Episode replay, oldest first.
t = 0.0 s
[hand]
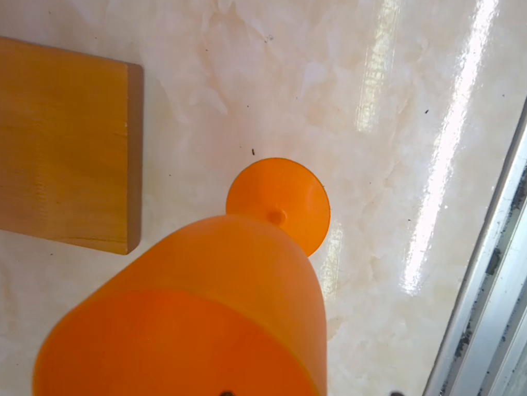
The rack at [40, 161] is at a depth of two hundred fifty-two millimetres.
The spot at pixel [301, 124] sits two hundred thirty-two millimetres from the camera.
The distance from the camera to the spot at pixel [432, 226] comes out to two hundred thirty-three millimetres.
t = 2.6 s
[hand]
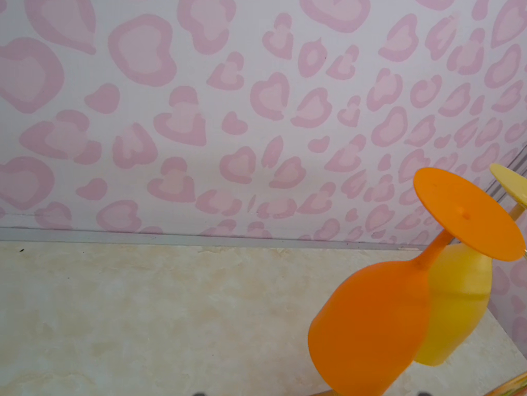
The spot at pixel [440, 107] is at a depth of five hundred eighty-four millimetres.
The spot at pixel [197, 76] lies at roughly four hundred forty-two millimetres from the camera.
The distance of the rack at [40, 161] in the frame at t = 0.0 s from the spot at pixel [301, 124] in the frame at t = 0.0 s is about one hundred seventy-three millimetres.
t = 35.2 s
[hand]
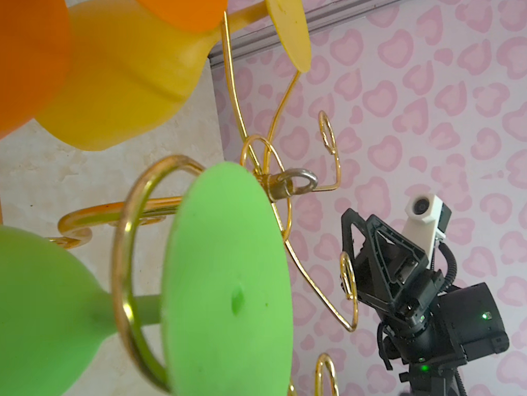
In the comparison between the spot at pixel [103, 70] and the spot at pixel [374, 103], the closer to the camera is the spot at pixel [103, 70].
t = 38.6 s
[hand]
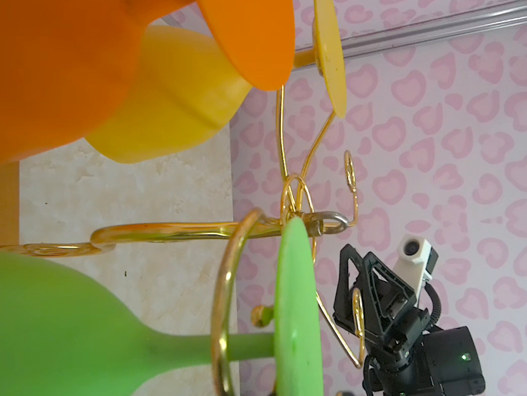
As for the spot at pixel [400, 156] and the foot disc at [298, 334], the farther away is the spot at pixel [400, 156].
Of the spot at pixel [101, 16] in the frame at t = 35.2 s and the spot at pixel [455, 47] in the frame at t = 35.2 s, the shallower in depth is the spot at pixel [101, 16] in the frame at t = 35.2 s.
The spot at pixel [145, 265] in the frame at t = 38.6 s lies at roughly five hundred forty millimetres from the camera.
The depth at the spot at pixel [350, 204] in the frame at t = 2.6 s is six hundred seventy-three millimetres.
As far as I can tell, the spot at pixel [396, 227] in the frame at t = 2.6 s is seven hundred seventy-four millimetres from the camera.
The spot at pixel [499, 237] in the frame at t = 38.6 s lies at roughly six hundred forty-four millimetres from the camera.
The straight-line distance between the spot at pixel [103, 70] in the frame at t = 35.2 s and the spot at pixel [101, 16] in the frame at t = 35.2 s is thirty-one millimetres.
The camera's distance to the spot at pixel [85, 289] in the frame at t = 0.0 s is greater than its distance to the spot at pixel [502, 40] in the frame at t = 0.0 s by one hundred seven millimetres.
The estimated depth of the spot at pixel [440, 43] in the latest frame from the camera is seven hundred eight millimetres.
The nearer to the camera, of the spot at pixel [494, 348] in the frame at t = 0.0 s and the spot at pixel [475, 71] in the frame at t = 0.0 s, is the spot at pixel [475, 71] in the frame at t = 0.0 s.
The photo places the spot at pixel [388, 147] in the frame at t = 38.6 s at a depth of seven hundred forty-three millimetres.
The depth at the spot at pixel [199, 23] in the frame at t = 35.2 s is one hundred twenty-five millimetres.
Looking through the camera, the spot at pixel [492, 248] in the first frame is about two hundred twenty-eight millimetres away.
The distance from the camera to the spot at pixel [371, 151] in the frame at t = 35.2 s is seven hundred thirty-six millimetres.
